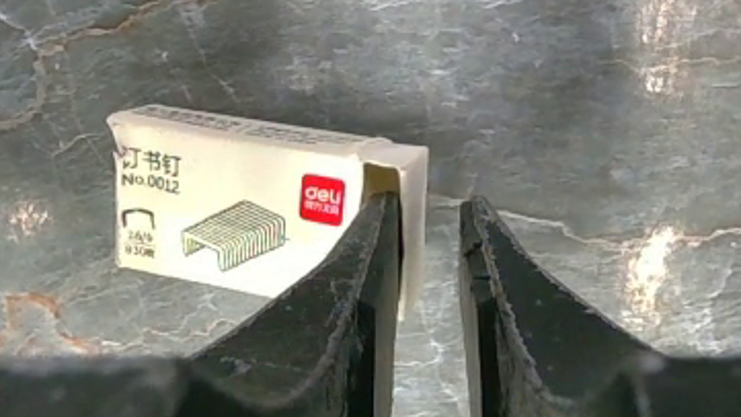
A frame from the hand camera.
Horizontal alignment with the small white staple box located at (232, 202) requires moving which way, left or right? Reply in plain English. Answer: I'd say left.
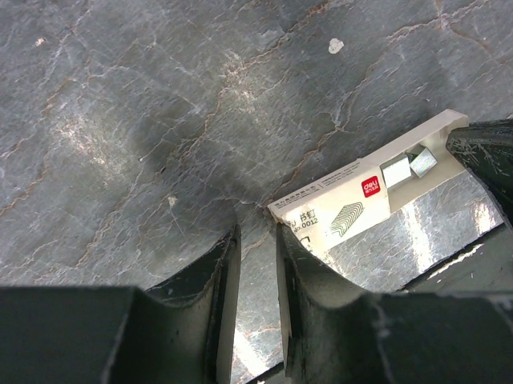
Horizontal alignment with the small white staple box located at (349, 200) requires moving which way, left or right? Reply in plain English. Answer: I'd say right.
